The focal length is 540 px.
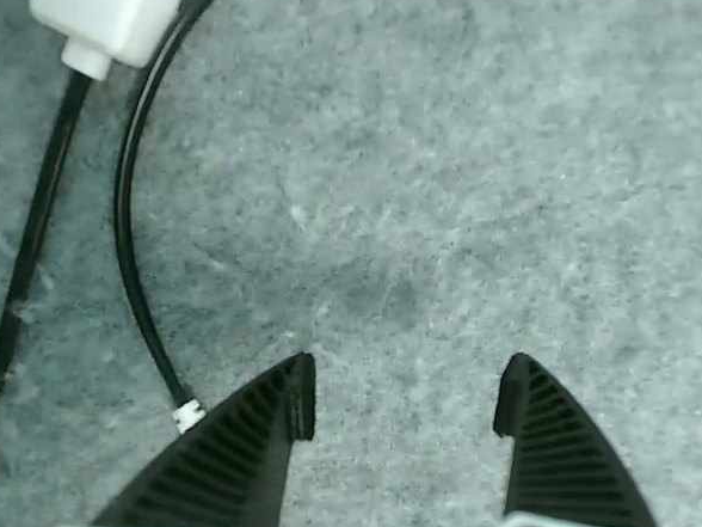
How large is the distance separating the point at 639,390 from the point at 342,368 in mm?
85

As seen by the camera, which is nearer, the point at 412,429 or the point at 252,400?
the point at 252,400

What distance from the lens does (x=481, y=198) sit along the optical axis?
0.493ft

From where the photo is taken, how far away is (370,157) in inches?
5.96

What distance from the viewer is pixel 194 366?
160 mm

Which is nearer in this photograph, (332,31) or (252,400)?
(252,400)

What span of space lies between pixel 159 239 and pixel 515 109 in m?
0.107

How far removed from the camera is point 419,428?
157 millimetres

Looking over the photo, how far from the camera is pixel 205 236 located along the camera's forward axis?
0.514ft

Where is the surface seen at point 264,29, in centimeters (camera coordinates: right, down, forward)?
(-2.4, -6.5, 15.1)

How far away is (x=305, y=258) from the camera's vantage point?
0.509ft

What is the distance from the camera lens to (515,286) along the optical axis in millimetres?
152

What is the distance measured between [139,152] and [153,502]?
0.106m

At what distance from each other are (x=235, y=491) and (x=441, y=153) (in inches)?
4.01

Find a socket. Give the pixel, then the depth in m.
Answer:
(102, 17), 0.137 m

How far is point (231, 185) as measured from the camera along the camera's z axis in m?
0.155

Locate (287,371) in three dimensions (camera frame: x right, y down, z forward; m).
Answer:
(-0.014, 0.023, 0.114)
